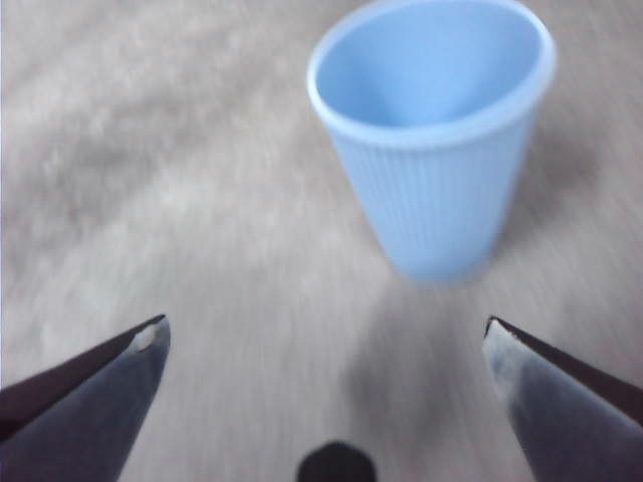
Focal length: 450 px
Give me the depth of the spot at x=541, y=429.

10.6 cm.

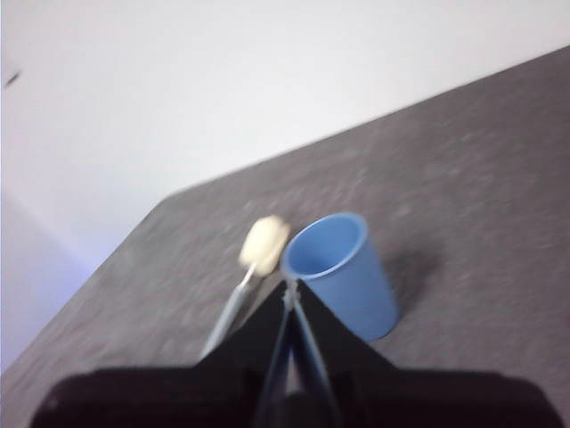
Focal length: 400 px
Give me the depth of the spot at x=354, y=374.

6.2 cm.

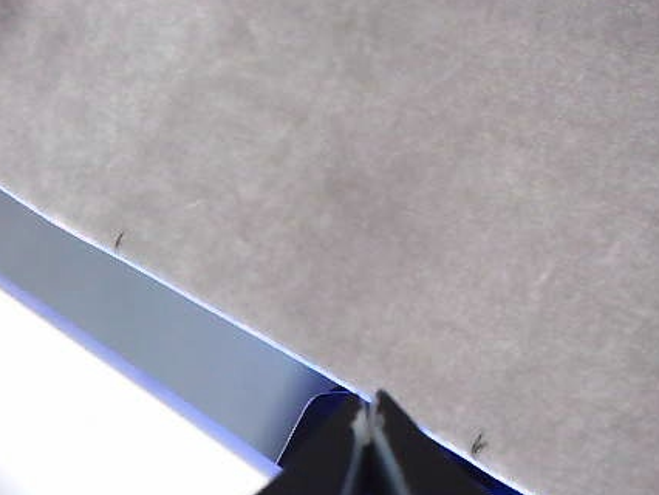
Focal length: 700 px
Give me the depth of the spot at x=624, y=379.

25.6 cm.

